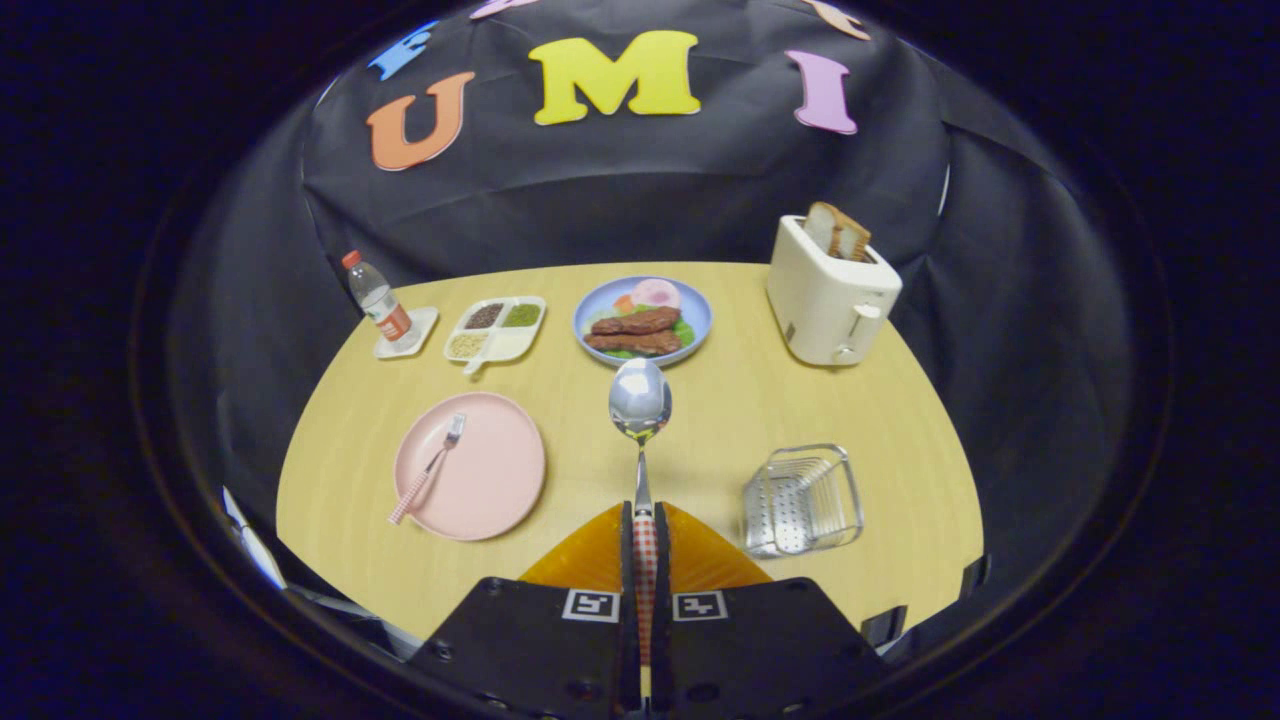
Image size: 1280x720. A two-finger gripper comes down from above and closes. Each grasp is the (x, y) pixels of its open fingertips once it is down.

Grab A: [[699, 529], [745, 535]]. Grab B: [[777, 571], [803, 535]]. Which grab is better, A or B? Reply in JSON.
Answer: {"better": "B", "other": "misses"}

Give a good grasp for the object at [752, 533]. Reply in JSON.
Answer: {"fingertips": [[738, 531], [782, 535]]}

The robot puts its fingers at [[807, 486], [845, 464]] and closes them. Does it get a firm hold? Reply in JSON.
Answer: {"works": true}

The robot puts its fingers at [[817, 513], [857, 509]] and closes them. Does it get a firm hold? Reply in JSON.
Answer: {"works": true}

